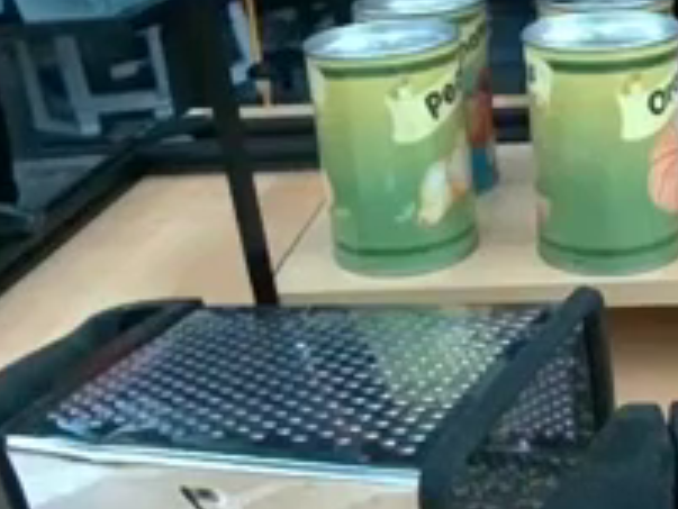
How far from the camera would you say the spot at pixel (180, 217) is? -> It's roughly 73.6 centimeters from the lens.
Tell me if the spot at pixel (639, 358) is beyond 30 centimeters from the camera. True or false? -> True.
From this vantage point, how far off is the spot at pixel (622, 193)? -> Its depth is about 43.1 centimeters.
How much greater is the camera distance to the spot at pixel (615, 35) than to the spot at pixel (409, 423)? -> About 10.0 centimeters.
What is the depth value of the spot at pixel (618, 450)? -> Maybe 9.1 centimeters.
I want to know how far the spot at pixel (500, 443) is from the camera. -> The spot at pixel (500, 443) sits about 31.1 centimeters away.
If you measured straight from the spot at pixel (409, 423) to the spot at pixel (180, 217) with a ruler, what would you get? -> About 44.3 centimeters apart.
Using depth, how far is the spot at pixel (622, 193) from the spot at pixel (500, 443)? -> About 15.9 centimeters.
